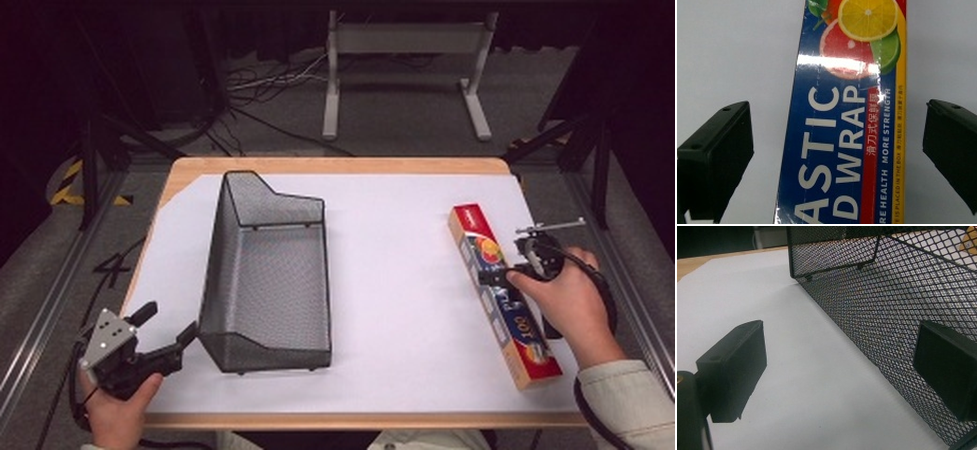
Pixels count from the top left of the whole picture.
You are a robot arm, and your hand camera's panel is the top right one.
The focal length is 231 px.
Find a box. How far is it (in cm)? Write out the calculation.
Position in the image: (843, 108)
Edges: (791, 95), (905, 98)
Apparent size = √((905 - 791)² + (98 - 95)²) = 114 px
True size ≈ 5.1 cm
Depth = focal length · true size / apparent size = 231 · 5.1 / 114 = 10.3 cm
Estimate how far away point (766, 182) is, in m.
0.16
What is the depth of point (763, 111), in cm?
17.1
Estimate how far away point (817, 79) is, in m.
0.11
